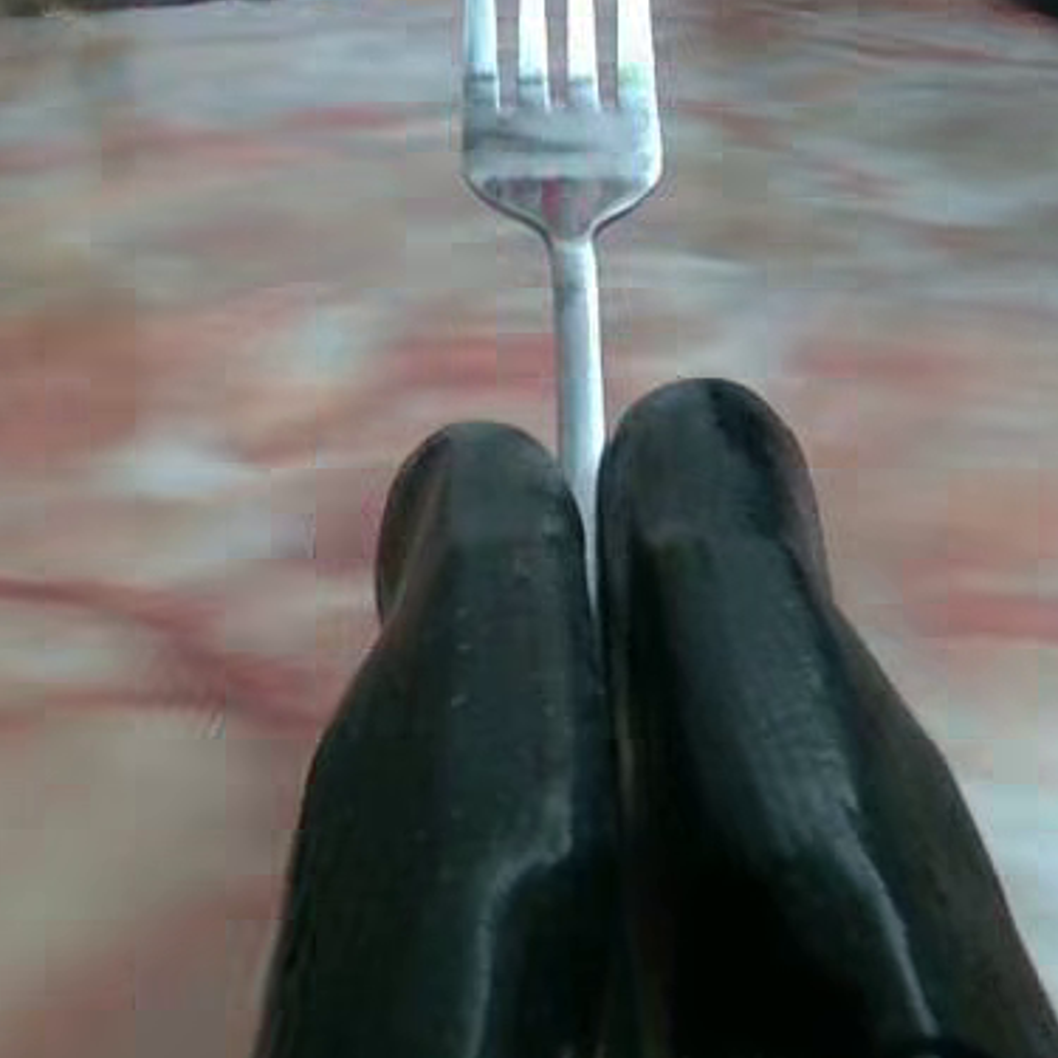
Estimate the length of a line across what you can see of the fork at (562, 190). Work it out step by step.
True span ≈ 2.0 cm
Opposite edges: (472, 190), (653, 190)
Apparent span = 653 - 472 = 181 px
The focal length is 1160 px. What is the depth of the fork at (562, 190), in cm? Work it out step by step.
Distance from the camera = focal length * true span / apparent span = 1160 * 2.0 / 181 = 12.8 cm
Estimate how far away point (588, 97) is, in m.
0.135
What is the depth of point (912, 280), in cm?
37.1
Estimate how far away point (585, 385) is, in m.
0.114
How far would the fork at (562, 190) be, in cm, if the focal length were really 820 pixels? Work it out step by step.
Distance from the camera = focal length * true span / apparent span = 820 * 2.0 / 181 = 9.1 cm
